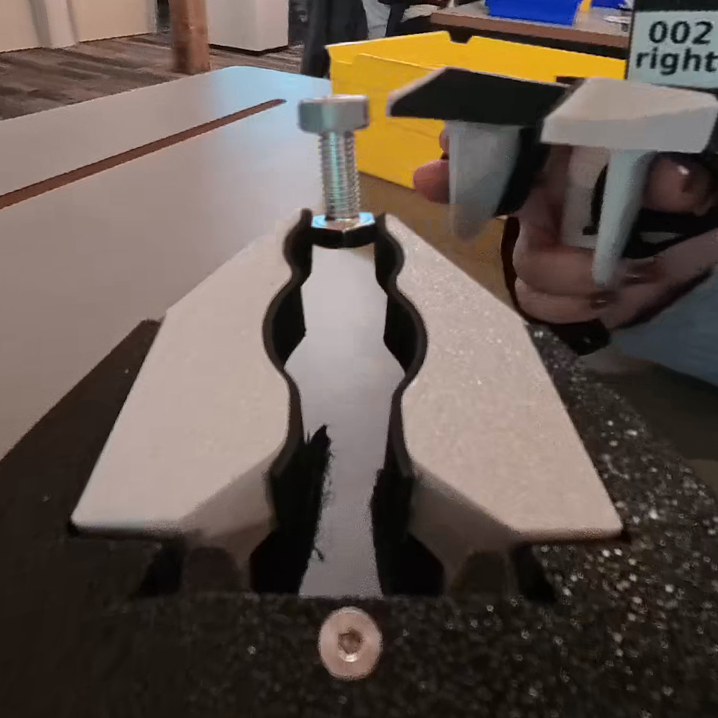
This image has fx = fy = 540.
When you look at this picture and think about how far things are from the camera, which would you say is nearer, the spot at pixel (488, 141) or the spot at pixel (474, 484)? Tell me briefly. Answer: The spot at pixel (474, 484), I think.
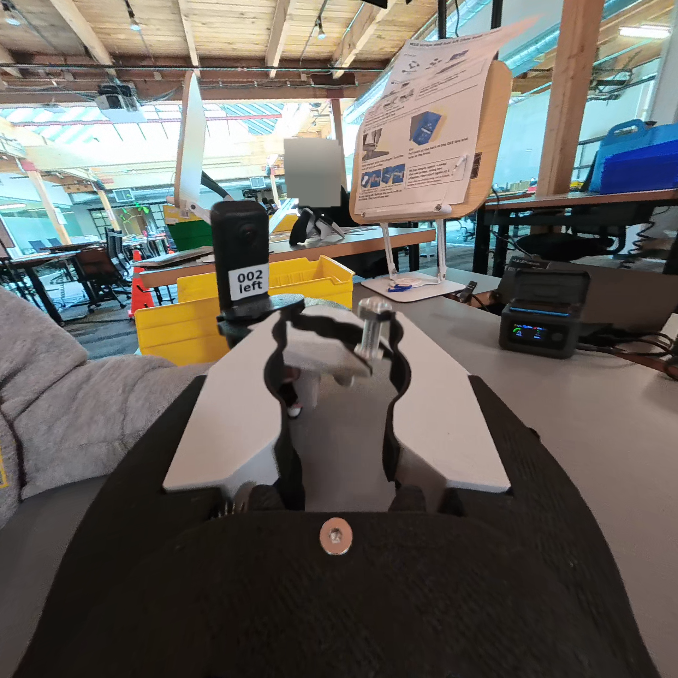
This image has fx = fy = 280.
When you look at this picture and think about how far things are from the camera, which would you say is nearer, the spot at pixel (155, 277) or the spot at pixel (211, 337)? Tell me briefly. Answer: The spot at pixel (211, 337), I think.
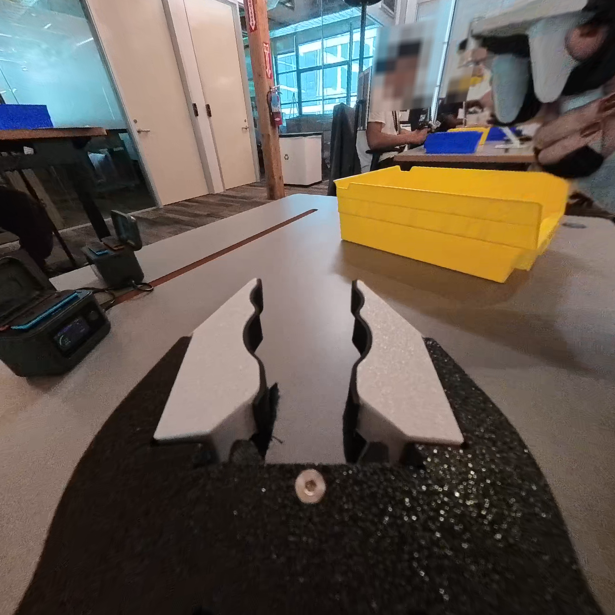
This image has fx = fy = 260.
When you look at this picture and think about how far things are from the camera, which would you say is nearer, the spot at pixel (149, 81) or the spot at pixel (464, 481)? Tell me briefly. Answer: The spot at pixel (464, 481), I think.
